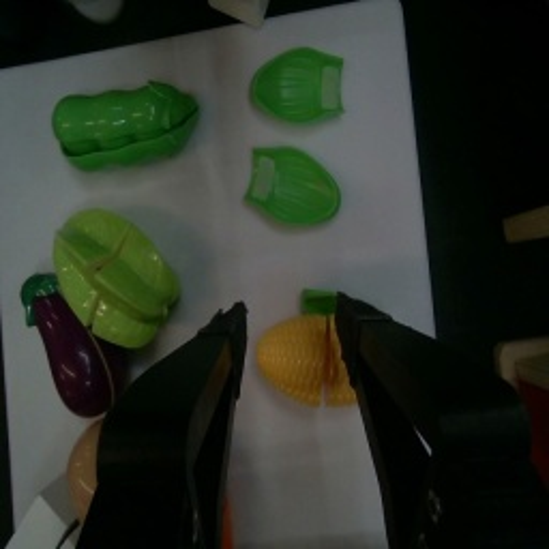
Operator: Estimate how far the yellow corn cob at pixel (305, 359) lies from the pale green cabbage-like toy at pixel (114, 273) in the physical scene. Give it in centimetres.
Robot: 10.3 centimetres
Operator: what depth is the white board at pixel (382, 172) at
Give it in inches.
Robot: 8.0 inches
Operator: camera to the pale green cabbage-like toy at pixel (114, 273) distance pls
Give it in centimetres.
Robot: 17.0 centimetres
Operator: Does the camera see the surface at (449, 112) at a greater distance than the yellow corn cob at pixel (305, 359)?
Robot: Yes
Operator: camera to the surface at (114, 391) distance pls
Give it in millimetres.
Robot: 188 millimetres
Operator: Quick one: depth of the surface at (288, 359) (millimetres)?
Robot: 178 millimetres
